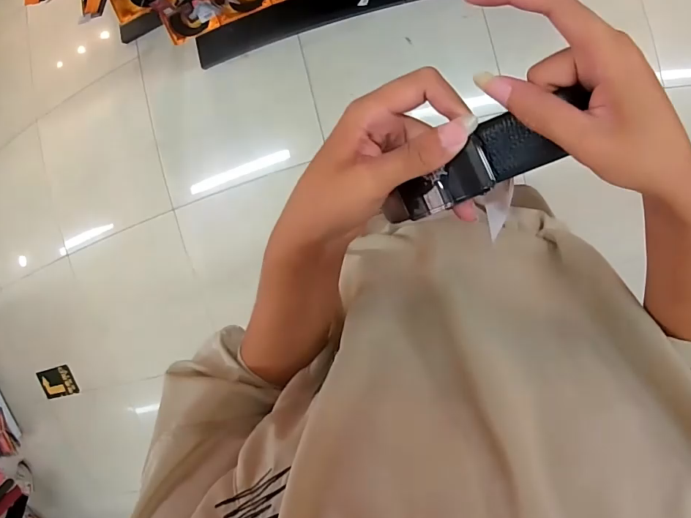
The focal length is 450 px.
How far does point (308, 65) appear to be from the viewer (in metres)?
1.36

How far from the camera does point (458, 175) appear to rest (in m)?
0.26

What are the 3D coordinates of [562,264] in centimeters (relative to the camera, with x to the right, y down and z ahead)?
(22.6, 0.4, 43.5)

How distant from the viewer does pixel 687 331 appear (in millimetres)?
277

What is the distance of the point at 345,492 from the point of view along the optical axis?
0.21 meters

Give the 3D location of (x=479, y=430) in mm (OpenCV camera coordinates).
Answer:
(75, 99, 240)

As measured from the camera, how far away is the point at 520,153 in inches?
9.29

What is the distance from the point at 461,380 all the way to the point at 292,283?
12.8cm

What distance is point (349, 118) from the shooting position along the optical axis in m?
0.25

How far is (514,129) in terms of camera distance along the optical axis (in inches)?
9.13

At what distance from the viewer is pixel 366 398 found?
0.26m

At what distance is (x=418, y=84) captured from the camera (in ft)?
0.76

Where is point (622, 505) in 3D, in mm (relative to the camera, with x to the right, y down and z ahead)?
(141, 131, 179)
